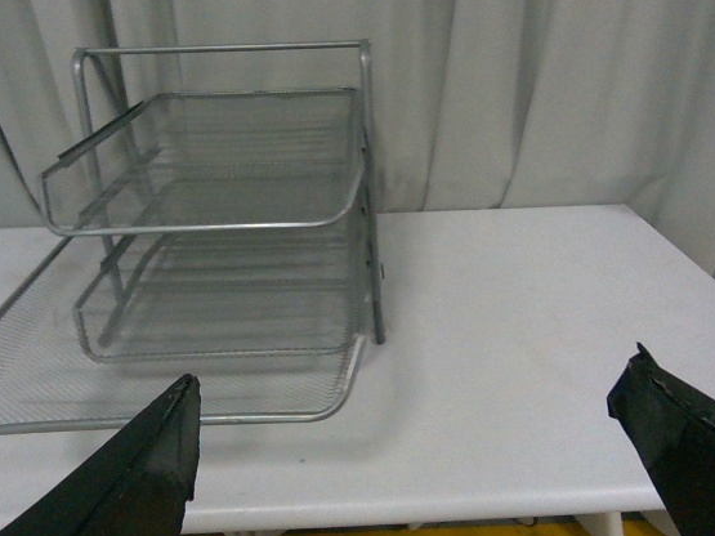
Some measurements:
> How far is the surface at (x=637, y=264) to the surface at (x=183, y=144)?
~23.3 in
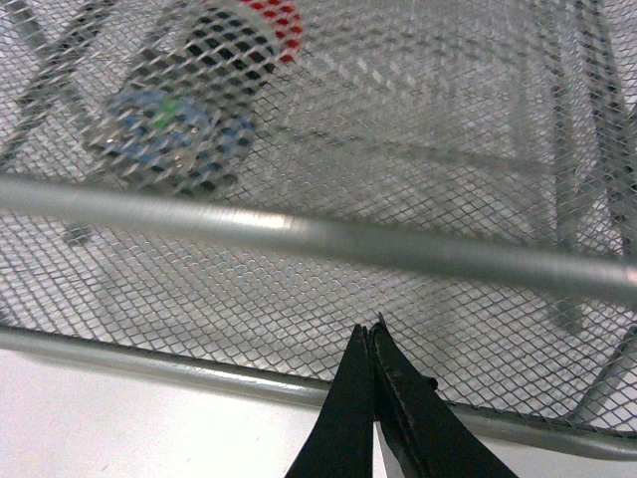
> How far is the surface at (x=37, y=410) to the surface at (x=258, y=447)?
~4.1 in
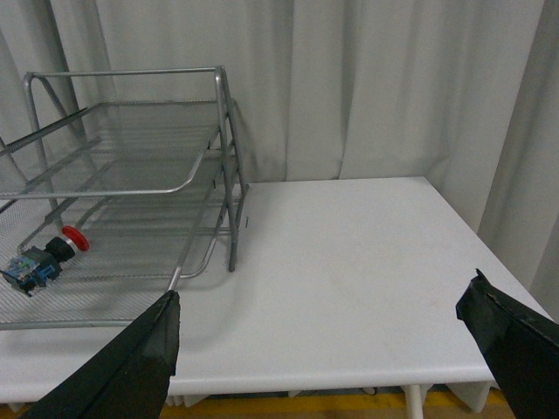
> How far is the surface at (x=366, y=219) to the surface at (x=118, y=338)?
~22.9 in
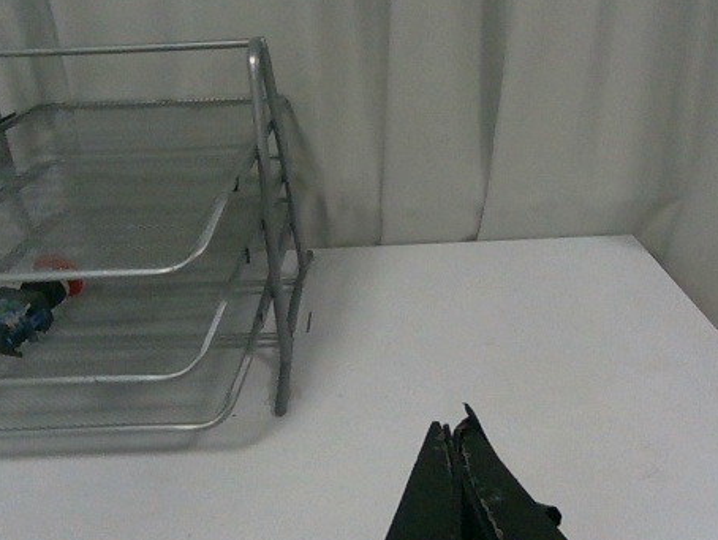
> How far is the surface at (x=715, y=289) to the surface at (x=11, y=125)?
~29.8 in
